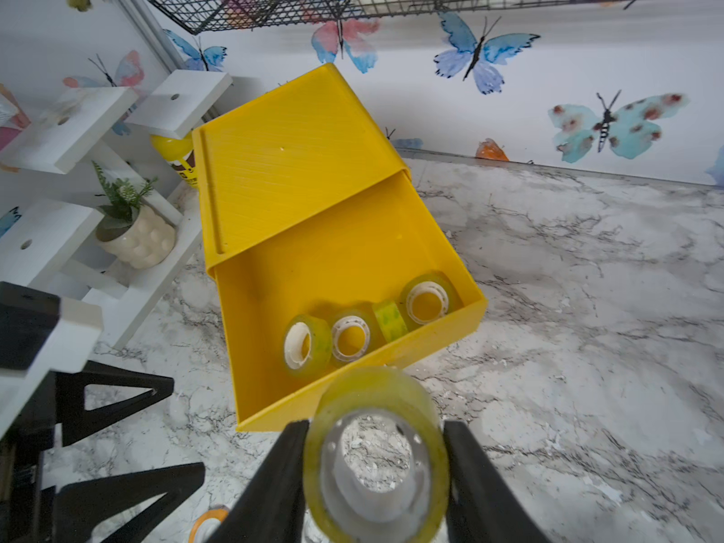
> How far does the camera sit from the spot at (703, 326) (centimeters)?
34.1cm.
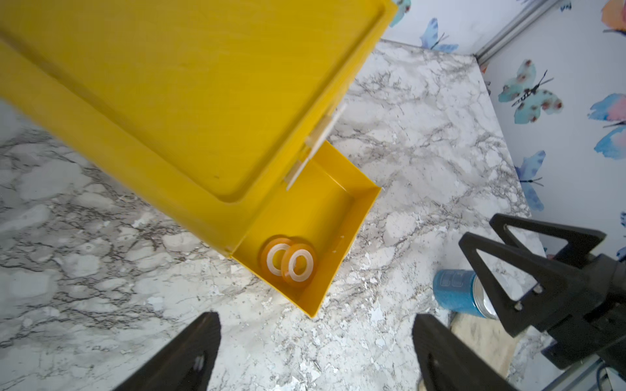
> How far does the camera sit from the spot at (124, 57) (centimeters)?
8.7cm.
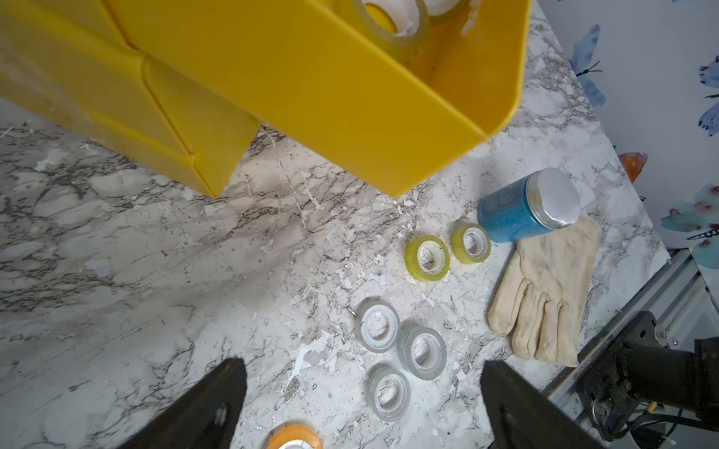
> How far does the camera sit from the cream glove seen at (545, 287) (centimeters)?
33.2cm.
